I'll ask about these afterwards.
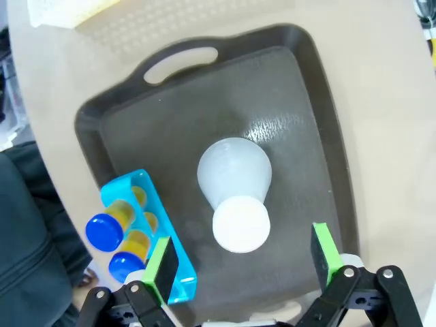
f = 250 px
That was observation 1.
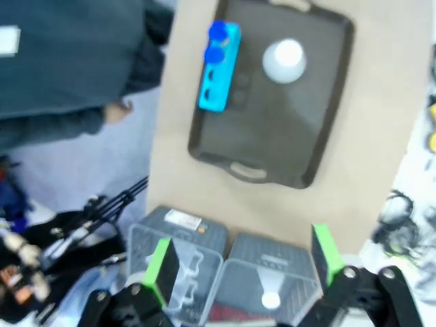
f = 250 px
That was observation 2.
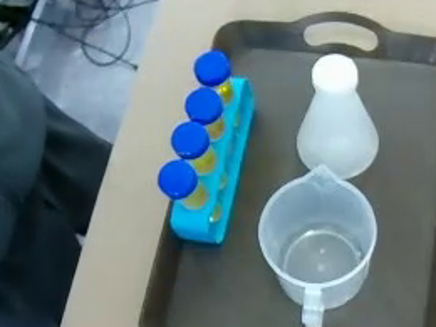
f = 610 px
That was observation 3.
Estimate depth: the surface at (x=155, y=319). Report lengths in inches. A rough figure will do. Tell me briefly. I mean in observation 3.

23 inches.

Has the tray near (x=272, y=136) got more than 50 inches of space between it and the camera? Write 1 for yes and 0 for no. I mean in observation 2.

0

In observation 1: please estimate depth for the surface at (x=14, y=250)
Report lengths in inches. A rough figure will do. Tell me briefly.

Estimated at 10 inches.

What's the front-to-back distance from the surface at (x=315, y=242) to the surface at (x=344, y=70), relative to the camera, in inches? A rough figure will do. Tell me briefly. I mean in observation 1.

Something like 5 inches.

